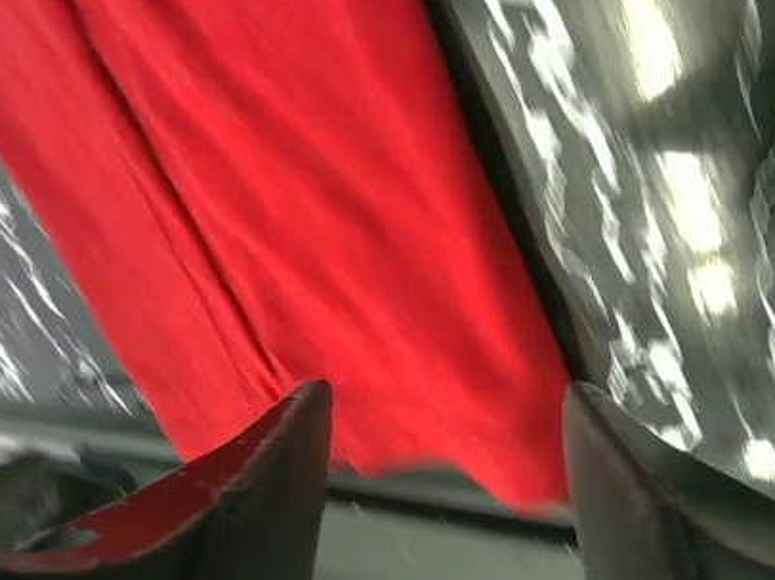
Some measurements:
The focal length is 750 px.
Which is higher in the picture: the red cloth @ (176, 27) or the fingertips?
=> the red cloth @ (176, 27)
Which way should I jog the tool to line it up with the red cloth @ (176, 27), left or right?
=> left
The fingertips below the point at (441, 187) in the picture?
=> yes
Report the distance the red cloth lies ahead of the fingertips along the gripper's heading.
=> 134 mm
